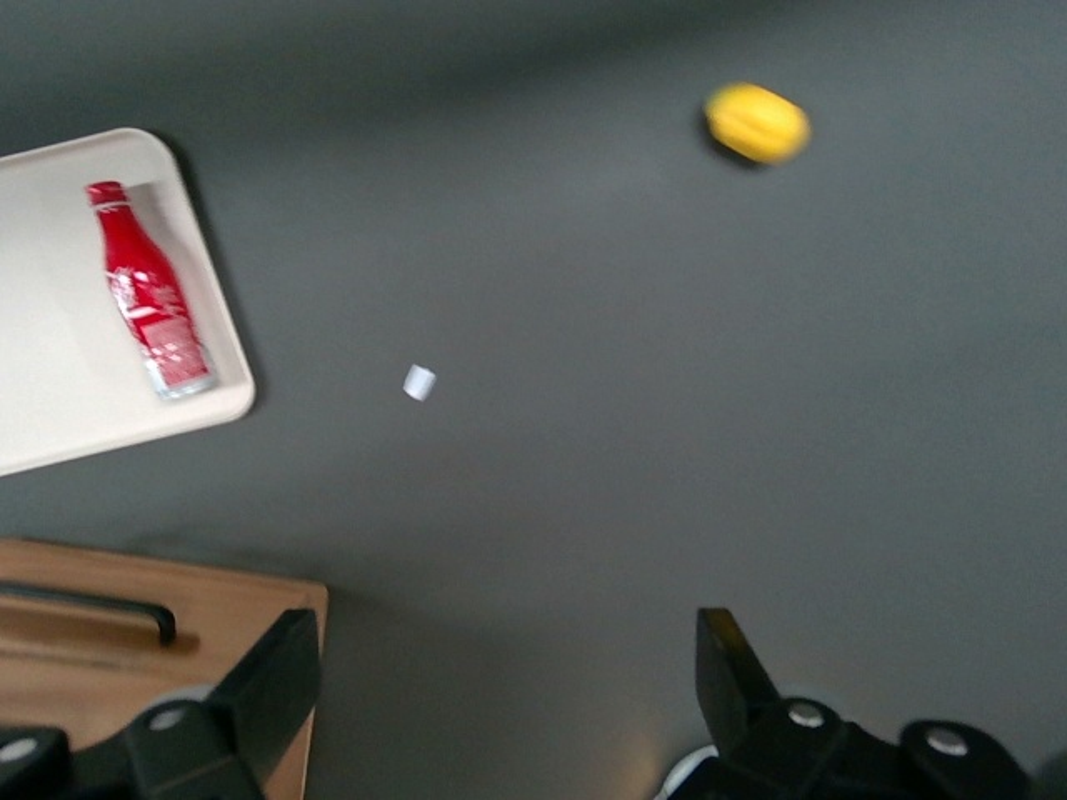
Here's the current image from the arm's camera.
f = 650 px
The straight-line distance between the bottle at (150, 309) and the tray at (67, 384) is 13.1cm.
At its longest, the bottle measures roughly 19.3cm.
